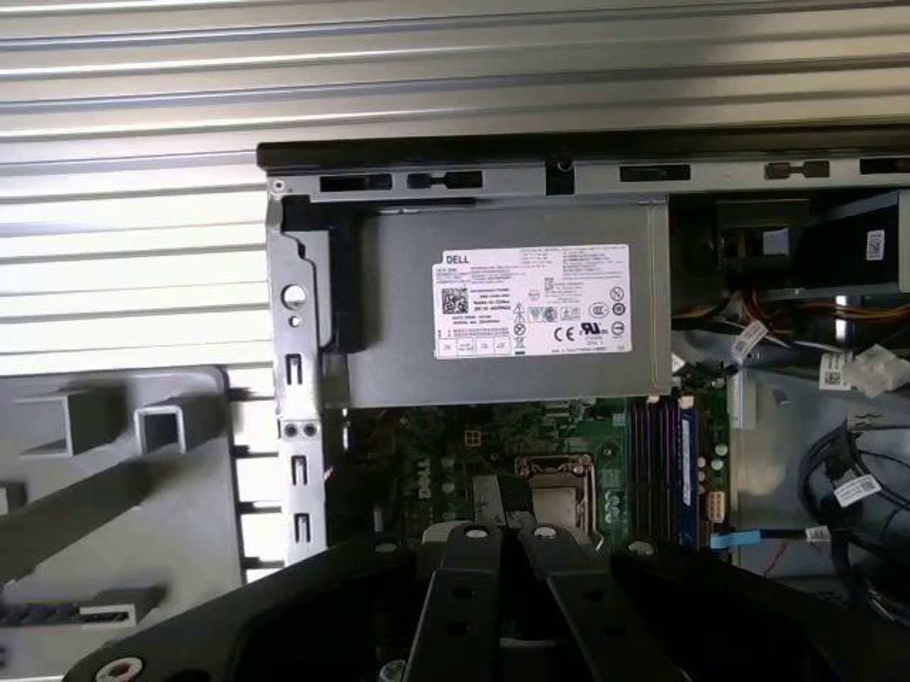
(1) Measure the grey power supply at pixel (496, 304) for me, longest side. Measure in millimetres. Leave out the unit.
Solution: 121
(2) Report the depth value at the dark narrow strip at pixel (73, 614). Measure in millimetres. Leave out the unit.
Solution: 369
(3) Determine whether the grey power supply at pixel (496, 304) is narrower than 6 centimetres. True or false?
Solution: False.
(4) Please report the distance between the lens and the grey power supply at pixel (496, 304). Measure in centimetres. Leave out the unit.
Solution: 22.3
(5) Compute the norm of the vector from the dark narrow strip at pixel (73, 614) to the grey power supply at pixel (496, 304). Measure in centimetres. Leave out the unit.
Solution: 36.4
